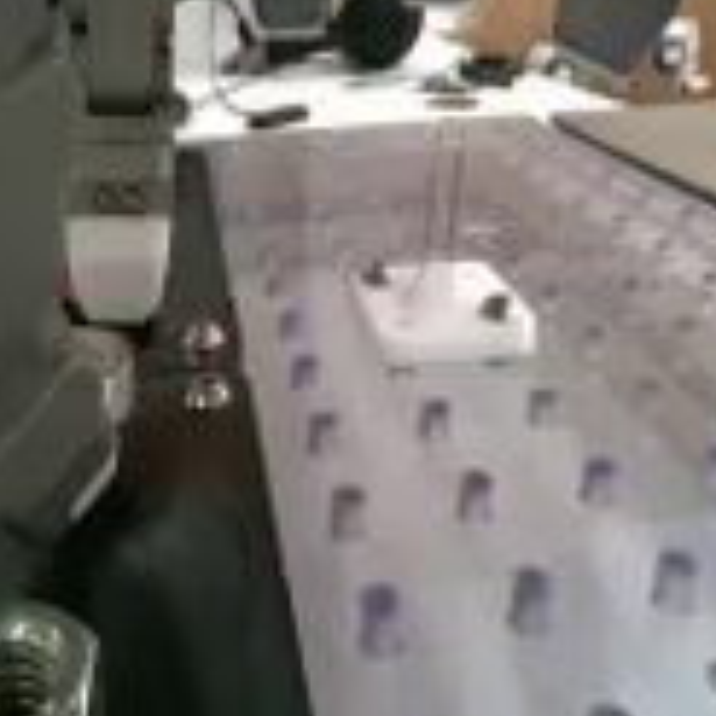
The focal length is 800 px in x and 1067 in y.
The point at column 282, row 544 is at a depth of 5.1 inches.
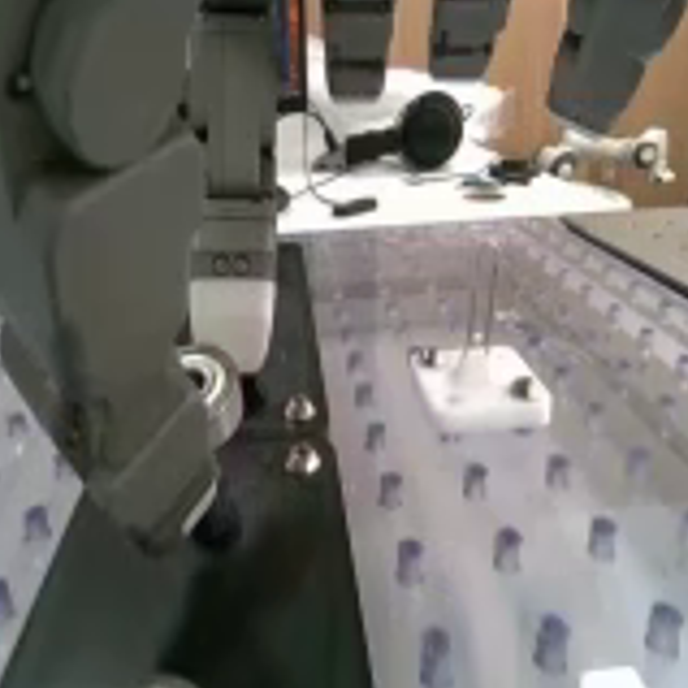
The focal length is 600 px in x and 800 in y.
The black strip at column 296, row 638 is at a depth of 4.6 inches.
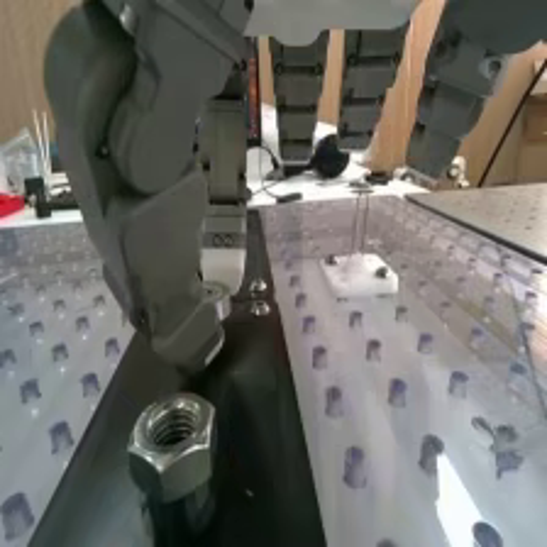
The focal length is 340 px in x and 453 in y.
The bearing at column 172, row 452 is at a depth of 2.8 inches.
